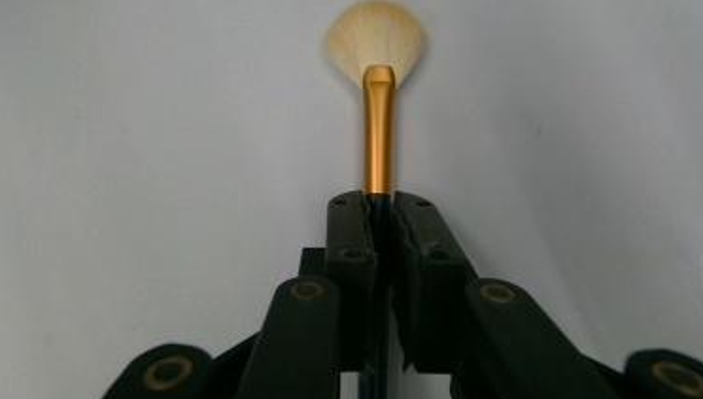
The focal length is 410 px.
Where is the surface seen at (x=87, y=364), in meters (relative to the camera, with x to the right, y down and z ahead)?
(-0.070, 0.044, 0.106)

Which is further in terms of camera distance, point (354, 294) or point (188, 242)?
point (188, 242)

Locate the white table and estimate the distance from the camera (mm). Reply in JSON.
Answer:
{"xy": [106, 110], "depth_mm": 116}

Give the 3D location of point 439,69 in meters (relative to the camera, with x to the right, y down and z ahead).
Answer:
(0.025, -0.037, 0.116)

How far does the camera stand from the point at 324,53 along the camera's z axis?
11.7 centimetres

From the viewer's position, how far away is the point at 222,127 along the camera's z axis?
4.51 inches

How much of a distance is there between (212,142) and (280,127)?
0.020m

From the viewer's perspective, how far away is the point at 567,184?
0.365 feet

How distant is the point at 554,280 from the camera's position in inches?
4.24

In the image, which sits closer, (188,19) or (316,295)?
(316,295)

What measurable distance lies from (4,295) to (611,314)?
161mm

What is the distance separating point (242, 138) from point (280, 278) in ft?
0.132

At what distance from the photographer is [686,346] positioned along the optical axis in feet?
0.345

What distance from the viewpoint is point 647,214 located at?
0.110 m

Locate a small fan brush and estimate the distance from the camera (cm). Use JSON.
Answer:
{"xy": [377, 110], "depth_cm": 8.9}

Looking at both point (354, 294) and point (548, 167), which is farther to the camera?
point (548, 167)

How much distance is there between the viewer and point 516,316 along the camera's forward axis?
62 millimetres

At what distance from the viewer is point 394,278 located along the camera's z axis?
0.085 metres

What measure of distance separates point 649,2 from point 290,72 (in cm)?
10.4
